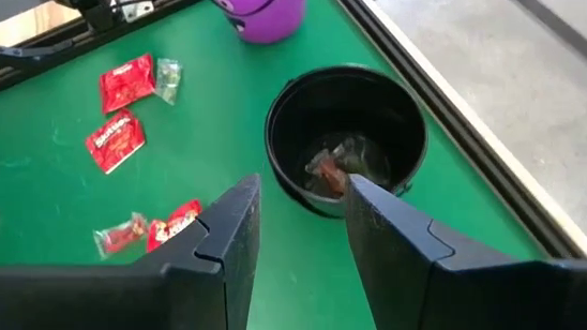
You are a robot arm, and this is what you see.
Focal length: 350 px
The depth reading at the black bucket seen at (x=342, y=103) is 15.5 inches.
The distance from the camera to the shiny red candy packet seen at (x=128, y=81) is 20.9 inches.
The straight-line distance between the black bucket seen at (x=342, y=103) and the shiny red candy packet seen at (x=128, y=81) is 13.1 inches.
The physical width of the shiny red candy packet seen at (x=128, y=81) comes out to 3.5 inches.
